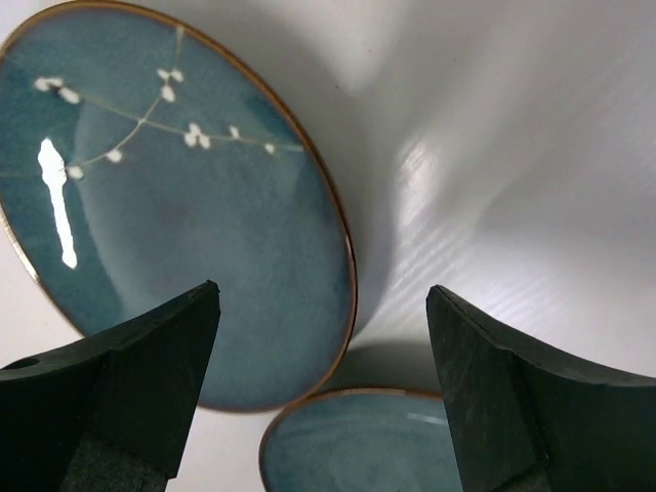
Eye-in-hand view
the teal plates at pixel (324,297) fingertip range: 0.03 m.
